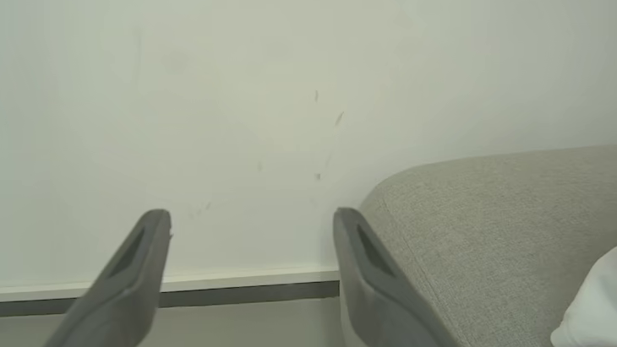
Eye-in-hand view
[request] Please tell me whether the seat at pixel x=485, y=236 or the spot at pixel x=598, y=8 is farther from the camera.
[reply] the spot at pixel x=598, y=8
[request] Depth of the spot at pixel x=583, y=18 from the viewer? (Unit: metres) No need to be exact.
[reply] approximately 0.58 m
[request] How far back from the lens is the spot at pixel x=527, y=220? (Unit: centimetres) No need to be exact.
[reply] approximately 36 cm
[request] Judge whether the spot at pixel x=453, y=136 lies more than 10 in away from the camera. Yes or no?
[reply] yes
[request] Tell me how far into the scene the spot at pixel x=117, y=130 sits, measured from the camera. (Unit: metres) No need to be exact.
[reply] approximately 0.59 m
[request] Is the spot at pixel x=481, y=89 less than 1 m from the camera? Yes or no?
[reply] yes
